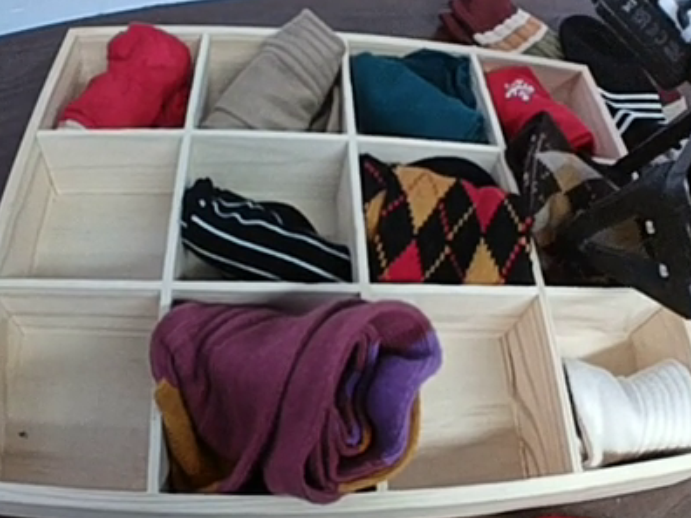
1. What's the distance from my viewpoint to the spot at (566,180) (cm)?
About 27.3 centimeters
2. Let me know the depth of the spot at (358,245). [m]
About 0.255 meters
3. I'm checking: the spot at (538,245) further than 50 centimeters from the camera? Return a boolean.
False
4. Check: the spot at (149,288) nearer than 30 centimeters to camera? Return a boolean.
True
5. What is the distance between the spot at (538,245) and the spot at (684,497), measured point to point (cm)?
About 16.2 centimeters
